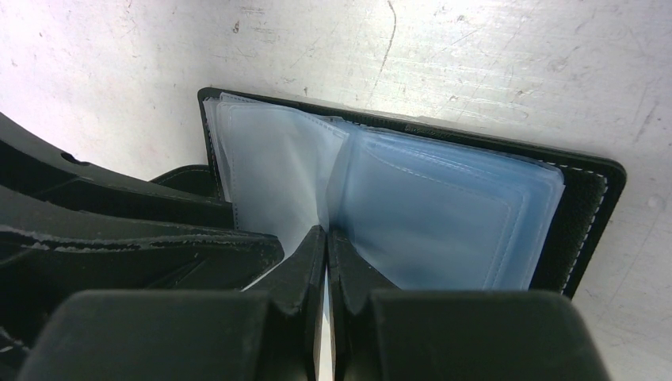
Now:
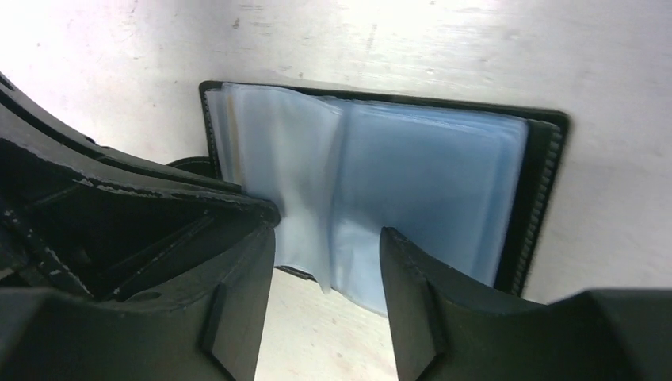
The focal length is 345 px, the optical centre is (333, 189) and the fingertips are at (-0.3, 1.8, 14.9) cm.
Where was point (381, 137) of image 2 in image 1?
[391, 173]
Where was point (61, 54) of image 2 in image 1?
[62, 46]
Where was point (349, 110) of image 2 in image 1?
[355, 137]
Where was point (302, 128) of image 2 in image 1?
[305, 153]
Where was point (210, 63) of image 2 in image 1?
[209, 68]
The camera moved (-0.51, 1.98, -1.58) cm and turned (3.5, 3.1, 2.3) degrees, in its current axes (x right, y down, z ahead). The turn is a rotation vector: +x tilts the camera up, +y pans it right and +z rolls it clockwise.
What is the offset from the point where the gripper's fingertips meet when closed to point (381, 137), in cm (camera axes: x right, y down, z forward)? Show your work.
Match in image 1: (391, 173)
Lens distortion: small
Corrected for the turn = (391, 173) rotated by (-3.5, -3.1, -2.3) degrees = (372, 192)
Shift in y = 192 - 137 = 55 px
Pixels from centre = 192 - 189 = 3 px
Depth = (focal length * move down - pixels from centre * move ahead) / shift = (345 * 1.98 - 3 * (-1.58)) / 55 = (683.1 - (-4.74)) / 55 = 687.84 / 55 = 12.5 cm
Right of the camera = (x - centre x) * depth / focal length = (381 - 333) * 12.5 / 345 = 1.7 cm
Down from the camera = (y - centre y) * depth / focal length = (137 - 189) * 12.5 / 345 = -1.9 cm
Offset = (right, down, depth) - fingertips = (1.7, -1.9, 12.5) - (-0.3, 1.8, 14.9) = (2.0, -3.7, -2.4) cm
Between the fingers? no
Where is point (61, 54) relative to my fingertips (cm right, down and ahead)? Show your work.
Match in image 1: (62, 46)
Lens distortion: small
Corrected for the turn = (62, 46) rotated by (-3.5, -3.1, -2.3) degrees = (32, 76)
Shift in x = 32 - 61 = -29 px
Pixels from centre = 32 - 333 = -301 px
Depth = (focal length * move right - pixels from centre * move ahead) / shift = (345 * (-0.51) - (-301) * (-1.58)) / (-29) = (-175.95 - 475.58) / (-29) = -651.53 / (-29) = 22.5 cm
Right of the camera ~ -18.0 cm
Down from the camera ~ -9.0 cm
Offset = (right, down, depth) - fingertips = (-18.0, -9.0, 22.5) - (-0.3, 1.8, 14.9) = (-17.7, -10.8, 7.6) cm
Between the fingers? no
